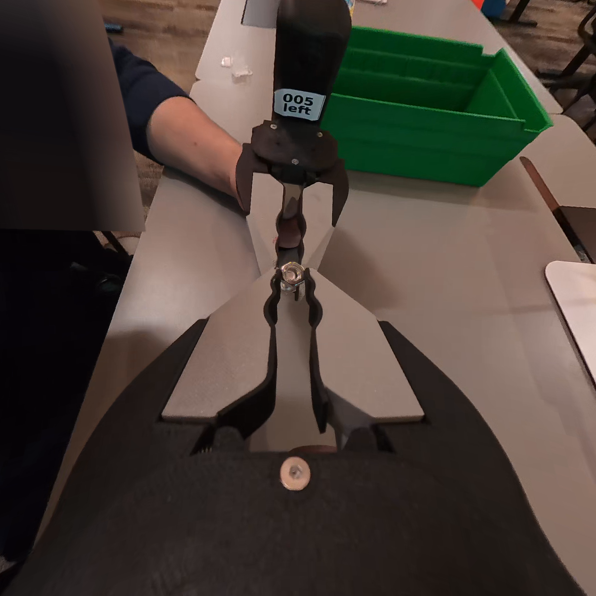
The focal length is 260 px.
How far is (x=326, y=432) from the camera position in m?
0.23

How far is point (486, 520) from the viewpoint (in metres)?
0.04

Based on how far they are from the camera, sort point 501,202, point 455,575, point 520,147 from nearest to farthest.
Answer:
point 455,575 → point 520,147 → point 501,202

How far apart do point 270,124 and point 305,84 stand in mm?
44

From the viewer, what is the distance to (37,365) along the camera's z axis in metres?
0.25

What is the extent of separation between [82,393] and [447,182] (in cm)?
57.8

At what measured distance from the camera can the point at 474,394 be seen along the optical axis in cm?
26.4

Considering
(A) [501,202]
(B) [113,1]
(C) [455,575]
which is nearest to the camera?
(C) [455,575]

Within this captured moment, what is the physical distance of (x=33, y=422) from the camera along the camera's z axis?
0.858ft

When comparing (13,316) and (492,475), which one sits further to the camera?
(13,316)

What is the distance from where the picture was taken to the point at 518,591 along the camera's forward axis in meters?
0.04

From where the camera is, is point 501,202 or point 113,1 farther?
point 113,1

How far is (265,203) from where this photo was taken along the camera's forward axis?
0.20 metres

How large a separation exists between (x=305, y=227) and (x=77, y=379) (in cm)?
30.9

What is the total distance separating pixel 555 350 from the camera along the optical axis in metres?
0.29

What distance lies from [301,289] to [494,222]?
0.35 metres

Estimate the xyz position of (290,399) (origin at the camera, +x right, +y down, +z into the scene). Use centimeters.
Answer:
(-0.7, 9.5, 24.5)

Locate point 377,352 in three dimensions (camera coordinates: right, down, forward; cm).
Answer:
(2.5, 1.7, 8.3)

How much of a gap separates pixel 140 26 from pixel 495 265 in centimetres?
330.0

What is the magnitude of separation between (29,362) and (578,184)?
2.597 ft

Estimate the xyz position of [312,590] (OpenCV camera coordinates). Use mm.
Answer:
(2, 42, 38)

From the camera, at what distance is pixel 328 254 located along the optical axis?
1.068 ft

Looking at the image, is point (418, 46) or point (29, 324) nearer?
point (29, 324)
